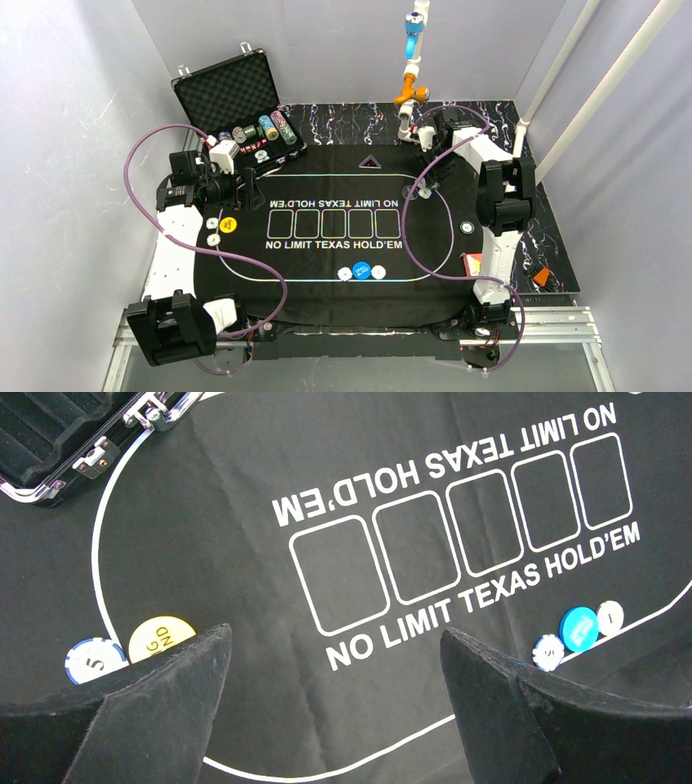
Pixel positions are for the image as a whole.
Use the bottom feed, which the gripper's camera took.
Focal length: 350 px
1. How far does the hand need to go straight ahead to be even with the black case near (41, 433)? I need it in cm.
14.8 cm
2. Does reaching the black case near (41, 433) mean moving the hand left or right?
left
